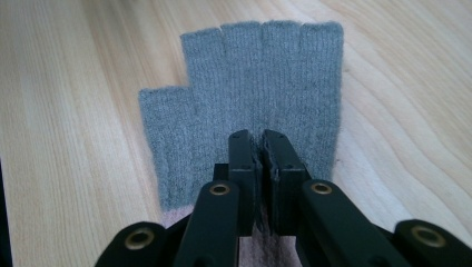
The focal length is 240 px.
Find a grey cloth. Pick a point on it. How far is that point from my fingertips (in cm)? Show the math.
Where the fingertips would meet: pixel (254, 147), depth ≈ 11.2 cm
Grey cloth: pixel (264, 67), depth ≈ 12.2 cm
Forward = object depth − fingertip depth = 12.2 − 11.2 = 1.0 cm
Right of the fingertips ≈ 0.6 cm
Down from the fingertips ≈ -4.0 cm
Straight-line distance = √(forward² + right² + down²) = √(1.0² + 0.6² + (-4.0)²) = 4.2 cm
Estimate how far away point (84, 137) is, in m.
0.161
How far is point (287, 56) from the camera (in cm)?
12.1
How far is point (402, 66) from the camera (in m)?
0.158
